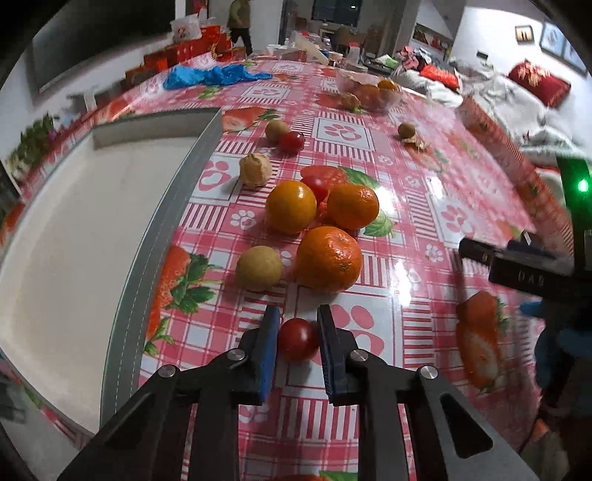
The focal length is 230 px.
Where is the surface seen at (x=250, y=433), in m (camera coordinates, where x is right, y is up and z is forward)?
(-0.025, -0.095, 0.091)

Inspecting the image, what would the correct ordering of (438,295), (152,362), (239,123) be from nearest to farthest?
(152,362)
(438,295)
(239,123)

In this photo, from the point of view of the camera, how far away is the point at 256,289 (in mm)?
128

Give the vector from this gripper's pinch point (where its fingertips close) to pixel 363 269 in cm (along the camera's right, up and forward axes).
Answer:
(4.5, 2.4, 2.3)

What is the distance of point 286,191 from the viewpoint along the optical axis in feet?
0.469

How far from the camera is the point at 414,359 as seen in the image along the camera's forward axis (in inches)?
4.77

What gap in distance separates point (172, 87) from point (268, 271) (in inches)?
18.42

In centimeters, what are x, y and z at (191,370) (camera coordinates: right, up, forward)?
(-3.9, -4.3, 6.9)

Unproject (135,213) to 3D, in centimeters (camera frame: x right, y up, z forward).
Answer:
(-13.5, 3.3, 15.3)

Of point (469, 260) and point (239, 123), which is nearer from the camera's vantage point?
point (469, 260)

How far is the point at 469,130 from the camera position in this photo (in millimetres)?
404

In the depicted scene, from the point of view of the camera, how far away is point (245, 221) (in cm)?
16.4

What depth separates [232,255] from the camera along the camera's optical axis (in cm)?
14.9

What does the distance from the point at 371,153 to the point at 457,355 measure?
222 mm

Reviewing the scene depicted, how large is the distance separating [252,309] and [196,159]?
130 millimetres

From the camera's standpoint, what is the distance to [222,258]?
0.146 metres

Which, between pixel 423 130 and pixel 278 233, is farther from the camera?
pixel 423 130

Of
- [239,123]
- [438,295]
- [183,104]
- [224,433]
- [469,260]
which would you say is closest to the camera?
[224,433]

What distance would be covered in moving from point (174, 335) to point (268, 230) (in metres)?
0.096

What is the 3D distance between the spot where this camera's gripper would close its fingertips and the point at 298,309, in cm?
0.4

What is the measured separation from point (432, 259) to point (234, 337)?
15.9cm

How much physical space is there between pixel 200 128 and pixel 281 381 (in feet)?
0.833

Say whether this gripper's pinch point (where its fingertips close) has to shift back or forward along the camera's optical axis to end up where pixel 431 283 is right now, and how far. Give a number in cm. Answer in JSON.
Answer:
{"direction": "forward", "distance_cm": 2.3}

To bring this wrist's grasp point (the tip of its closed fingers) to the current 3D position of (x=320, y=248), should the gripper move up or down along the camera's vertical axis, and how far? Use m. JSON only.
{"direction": "up", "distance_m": 0.037}

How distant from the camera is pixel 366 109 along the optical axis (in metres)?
0.326

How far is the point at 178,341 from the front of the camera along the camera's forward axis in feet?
0.372

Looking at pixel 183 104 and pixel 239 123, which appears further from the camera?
pixel 183 104
